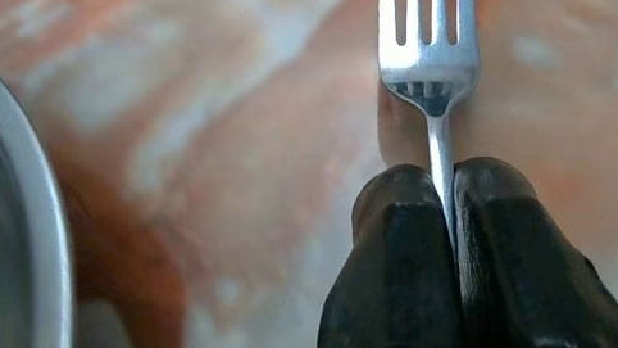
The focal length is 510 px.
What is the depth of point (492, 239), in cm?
6.8
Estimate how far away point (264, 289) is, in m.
0.108
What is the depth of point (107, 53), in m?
0.145
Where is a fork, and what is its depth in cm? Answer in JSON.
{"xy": [434, 75], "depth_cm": 13.0}
